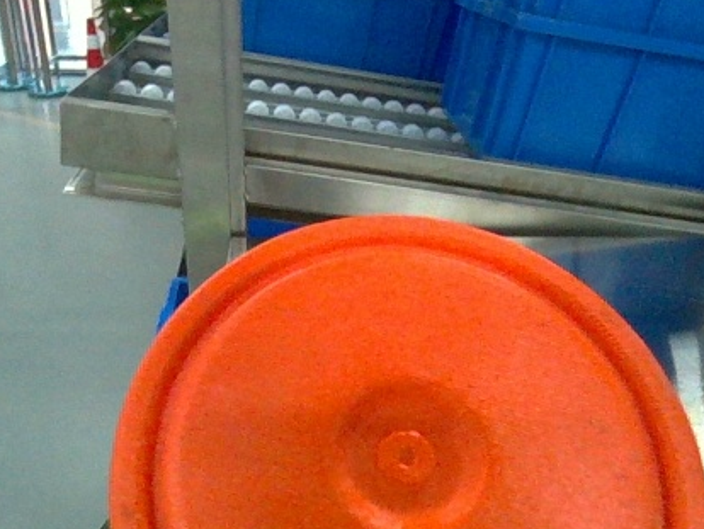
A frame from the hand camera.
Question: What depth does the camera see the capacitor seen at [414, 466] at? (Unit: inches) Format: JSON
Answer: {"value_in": 2.5}

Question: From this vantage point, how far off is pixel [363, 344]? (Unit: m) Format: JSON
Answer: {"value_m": 0.064}

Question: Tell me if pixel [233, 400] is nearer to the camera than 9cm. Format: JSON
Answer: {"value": true}

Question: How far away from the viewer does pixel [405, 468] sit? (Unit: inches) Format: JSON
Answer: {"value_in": 2.5}

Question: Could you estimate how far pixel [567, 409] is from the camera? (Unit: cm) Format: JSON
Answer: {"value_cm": 6.5}

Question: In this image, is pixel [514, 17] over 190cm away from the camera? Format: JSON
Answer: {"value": false}

